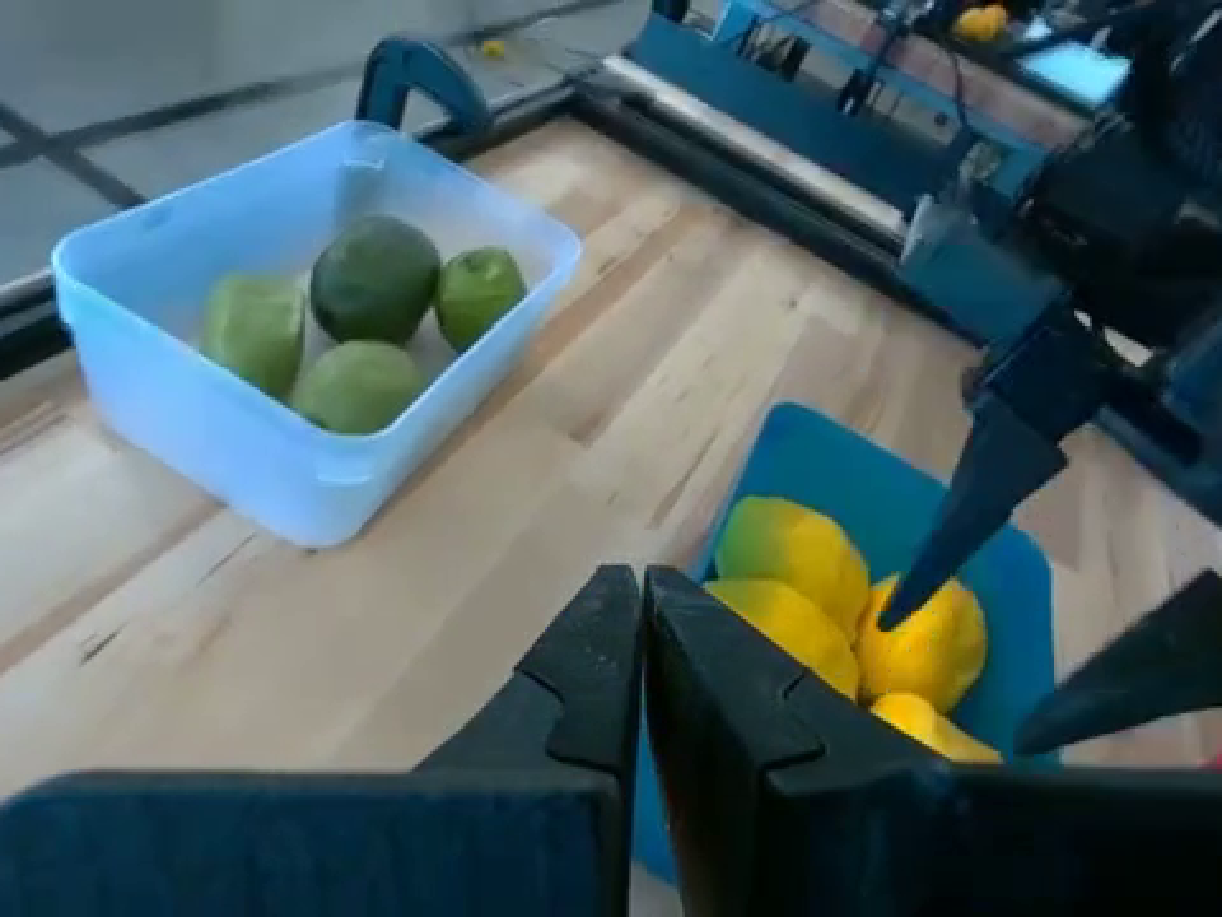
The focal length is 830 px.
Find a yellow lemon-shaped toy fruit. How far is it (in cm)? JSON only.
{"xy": [917, 658], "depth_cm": 29.7}
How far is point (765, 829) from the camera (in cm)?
5.8
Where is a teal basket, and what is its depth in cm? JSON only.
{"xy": [815, 467], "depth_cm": 34.4}
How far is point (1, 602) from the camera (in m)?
0.25
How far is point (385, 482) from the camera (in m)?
0.29
